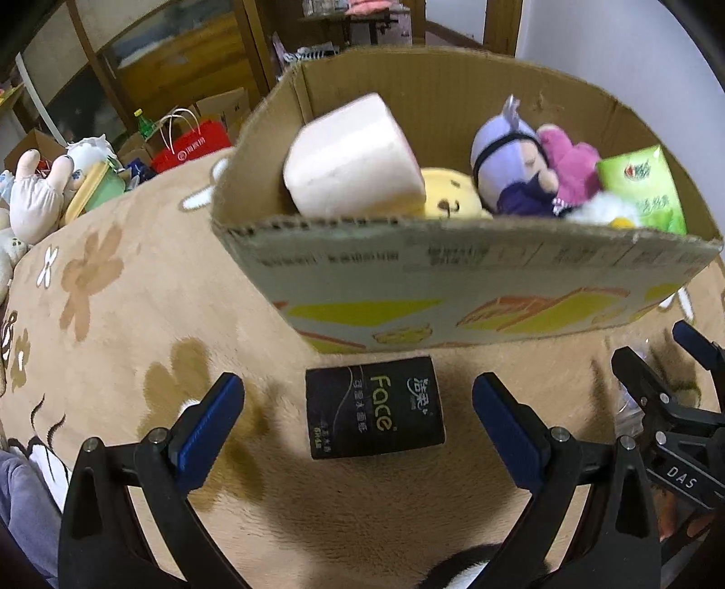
Prompt: Guess how far pixel (x=199, y=374) is from the lens. (Unit: cm)
Response: 15.6

Prompt: Pixel (x=273, y=319) vs pixel (x=310, y=174): is the first one farther from the camera? Yes or no?
Response: Yes.

Prompt: Give me the depth of pixel (x=570, y=324). (Unit: cm)
Response: 12.3

Prompt: How far off is pixel (x=570, y=324) from pixel (x=199, y=374) in cm?
Response: 22.7

Prompt: What depth would a depth sensor at the camera report for pixel (x=559, y=392) in cm?
Response: 13.0

Prompt: Compute the depth of pixel (x=505, y=328) in camera coordinates. (Unit: cm)
Response: 12.2

